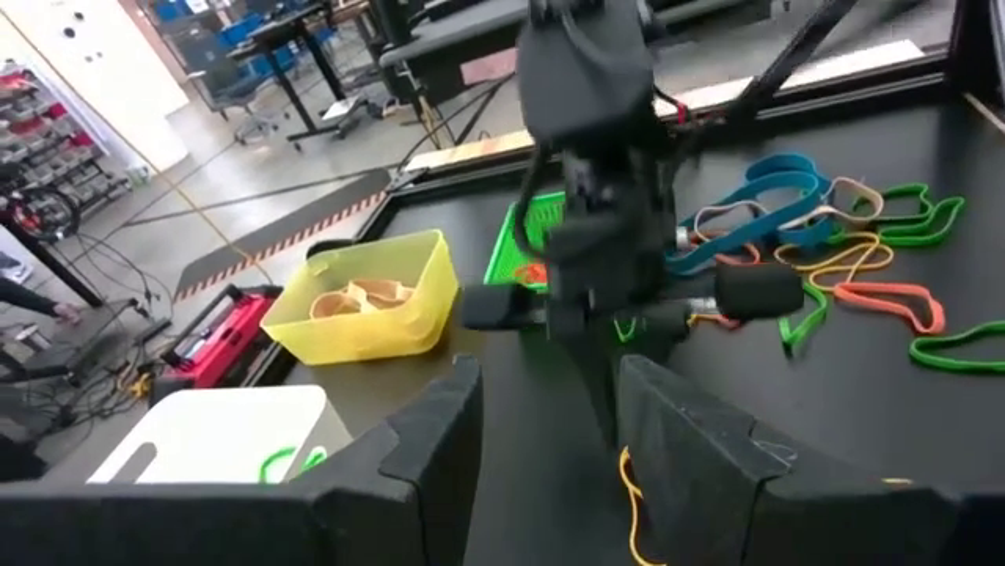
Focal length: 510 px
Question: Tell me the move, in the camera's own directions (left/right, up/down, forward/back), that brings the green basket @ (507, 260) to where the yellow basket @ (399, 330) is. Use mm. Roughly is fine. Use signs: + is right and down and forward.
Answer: (-103, +68, -19)

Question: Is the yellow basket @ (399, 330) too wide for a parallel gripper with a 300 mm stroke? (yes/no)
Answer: no

